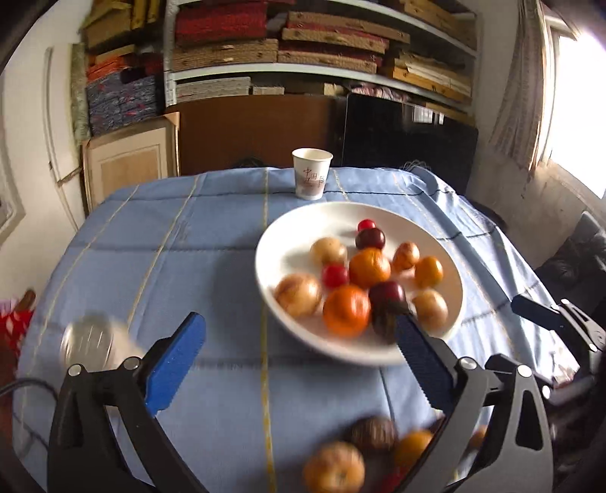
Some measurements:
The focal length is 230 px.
Prompt: Is the width of the paper cup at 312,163 small enough for fingers that open to 10 cm? (yes/no)
Response: yes

Prompt: On screen, must the paper cup move down or up to reach the dark brown fruit at 373,434?
Response: down

Prompt: For reaching the dark brown fruit at 373,434, does the red tomato at 335,274 go up or down in the picture?
Response: down

